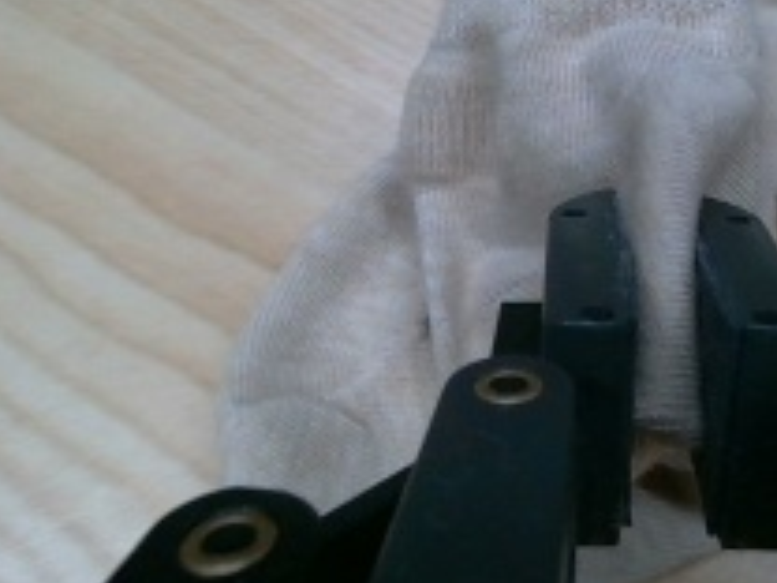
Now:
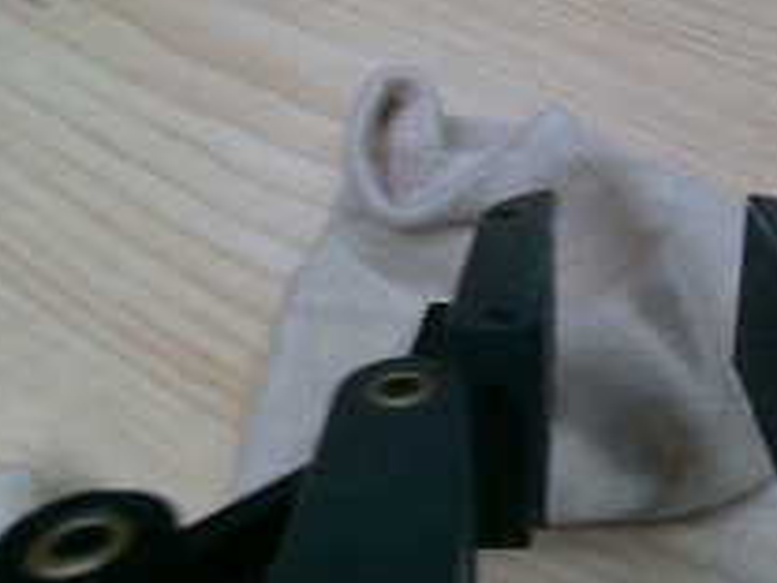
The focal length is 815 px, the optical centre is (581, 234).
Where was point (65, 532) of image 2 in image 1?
on the gripper
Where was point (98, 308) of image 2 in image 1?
out of view
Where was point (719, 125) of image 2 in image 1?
hidden
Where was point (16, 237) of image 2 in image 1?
out of view
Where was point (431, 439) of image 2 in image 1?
on the gripper
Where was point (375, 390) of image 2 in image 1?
on the gripper
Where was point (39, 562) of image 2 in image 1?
on the gripper
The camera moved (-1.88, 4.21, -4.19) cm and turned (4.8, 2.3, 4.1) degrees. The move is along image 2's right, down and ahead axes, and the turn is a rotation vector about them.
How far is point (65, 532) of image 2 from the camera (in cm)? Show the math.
In image 1: it moves with the camera, so can't triangulate
Depth by eye ≈ 5.8 cm
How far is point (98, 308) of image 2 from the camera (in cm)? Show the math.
In image 1: out of view, so can't triangulate
Depth by eye ≈ 15.6 cm
